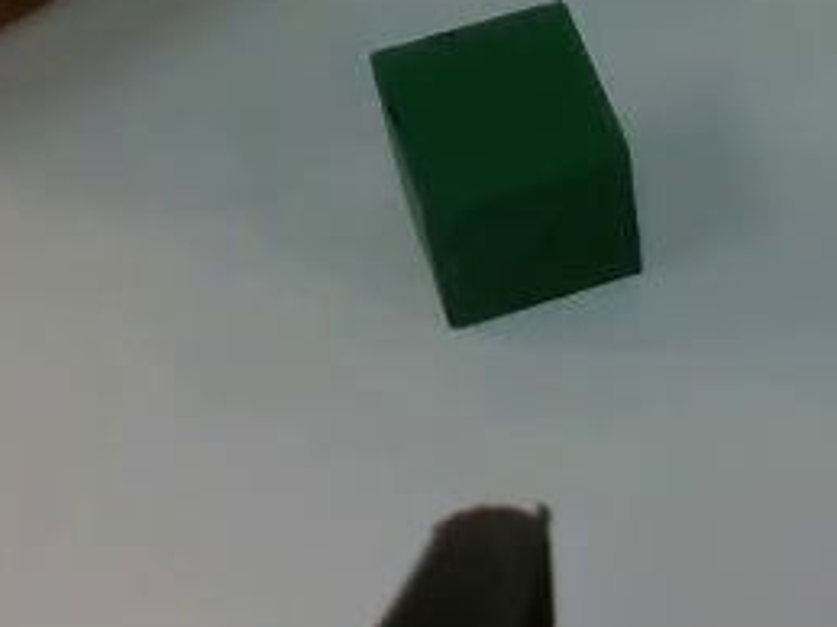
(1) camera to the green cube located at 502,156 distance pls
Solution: Its depth is about 43.5 centimetres.
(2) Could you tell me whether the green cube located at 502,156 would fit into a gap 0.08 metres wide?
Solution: Yes.
